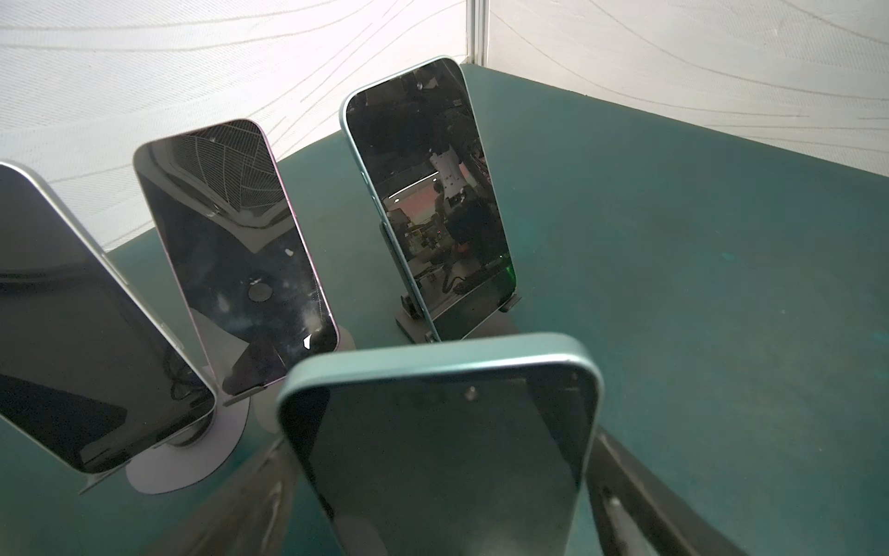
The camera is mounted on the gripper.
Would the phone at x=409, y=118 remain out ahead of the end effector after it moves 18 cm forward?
No
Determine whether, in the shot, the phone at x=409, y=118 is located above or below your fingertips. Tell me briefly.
The phone at x=409, y=118 appears above the fingertips in the shot.
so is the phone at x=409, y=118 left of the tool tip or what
Yes
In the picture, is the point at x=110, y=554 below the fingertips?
Yes.
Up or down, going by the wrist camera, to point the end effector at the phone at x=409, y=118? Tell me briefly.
Going by the hand-eye camera, the hand must shift toward the phone at x=409, y=118 up.
